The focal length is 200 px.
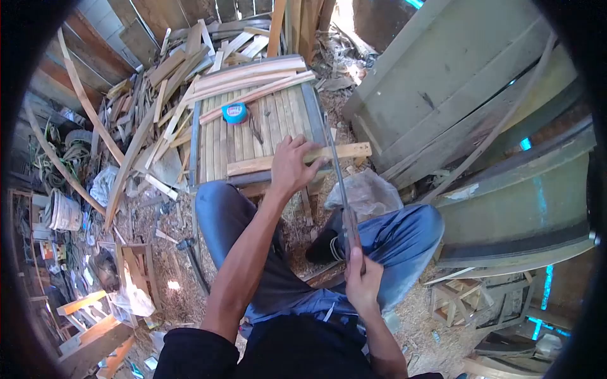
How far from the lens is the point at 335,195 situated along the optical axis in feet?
2.46

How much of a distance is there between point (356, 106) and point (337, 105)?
0.17 meters

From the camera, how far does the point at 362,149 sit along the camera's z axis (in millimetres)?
410

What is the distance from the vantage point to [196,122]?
434mm

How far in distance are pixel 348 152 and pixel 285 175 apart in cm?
14.9

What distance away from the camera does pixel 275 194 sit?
0.35 meters

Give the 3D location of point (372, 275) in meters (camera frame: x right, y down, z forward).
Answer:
(0.109, 0.134, 0.290)

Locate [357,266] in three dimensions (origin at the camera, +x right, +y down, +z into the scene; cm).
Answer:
(8.2, 11.5, 29.0)

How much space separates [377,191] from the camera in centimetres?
70.9

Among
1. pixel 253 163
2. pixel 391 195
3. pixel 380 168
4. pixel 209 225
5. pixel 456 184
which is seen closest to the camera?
pixel 209 225

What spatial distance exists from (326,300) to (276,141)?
0.38 m

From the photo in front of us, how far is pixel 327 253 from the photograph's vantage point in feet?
2.38

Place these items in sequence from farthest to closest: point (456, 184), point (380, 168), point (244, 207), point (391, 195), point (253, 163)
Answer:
point (380, 168) > point (391, 195) > point (456, 184) > point (253, 163) > point (244, 207)

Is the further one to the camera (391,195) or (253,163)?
(391,195)

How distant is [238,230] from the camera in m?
0.33

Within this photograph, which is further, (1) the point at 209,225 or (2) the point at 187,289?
(2) the point at 187,289

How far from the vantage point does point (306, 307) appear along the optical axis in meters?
0.38

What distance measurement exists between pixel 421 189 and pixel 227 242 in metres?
0.83

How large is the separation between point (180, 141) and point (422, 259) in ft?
3.28

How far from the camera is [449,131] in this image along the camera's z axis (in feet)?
1.43

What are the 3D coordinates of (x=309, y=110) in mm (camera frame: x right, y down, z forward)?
(7, -210, 448)

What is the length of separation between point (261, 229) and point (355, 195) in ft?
1.70
